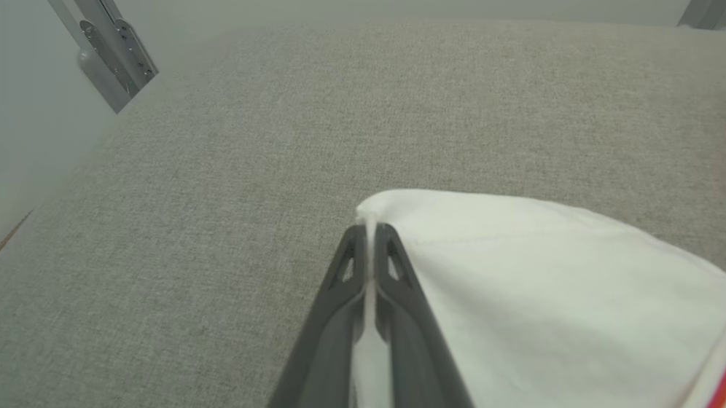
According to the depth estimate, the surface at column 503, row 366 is 5.0 in from the camera.
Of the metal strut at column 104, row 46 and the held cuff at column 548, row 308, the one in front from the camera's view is the held cuff.
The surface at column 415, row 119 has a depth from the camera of 8.4 in.
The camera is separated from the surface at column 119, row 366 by 5.6 in.
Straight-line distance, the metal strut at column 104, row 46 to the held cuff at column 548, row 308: 31.9 in.
